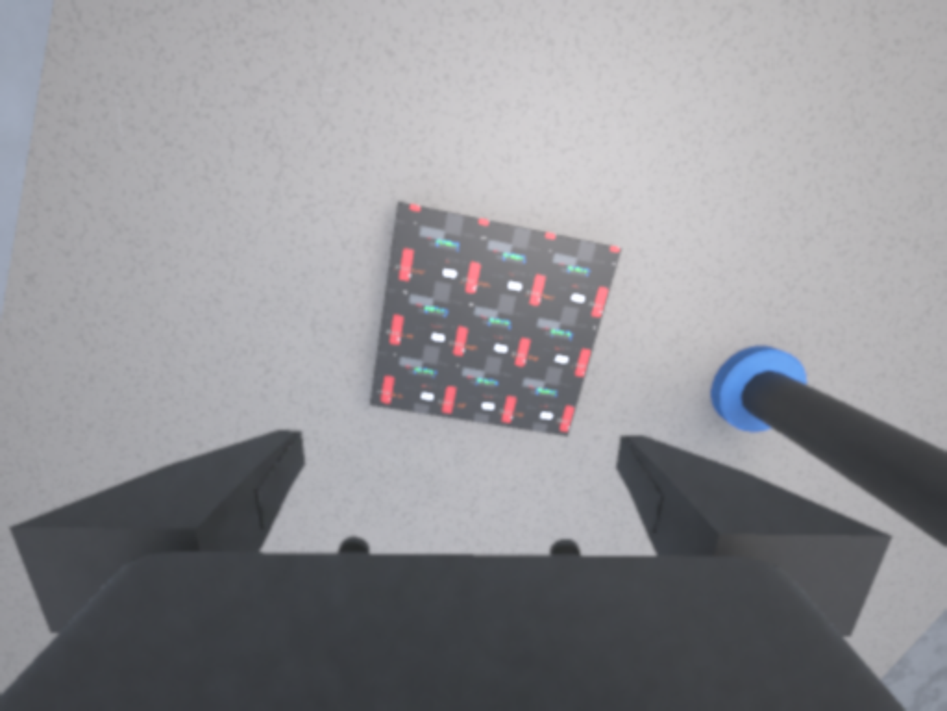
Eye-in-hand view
> How far away from the viewer does the spot at pixel (666, 384) sit? Measure in cm. Reply in plain English.
Close to 45.8 centimetres.
> How much left-right adjustment before the fingers are lined up with the box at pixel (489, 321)? Measure in cm. Reply in plain English.
My estimate is 2.2 centimetres right.
> Is the separation between the spot at pixel (391, 99) and the tool tip below 49 centimetres? (yes/no)
yes
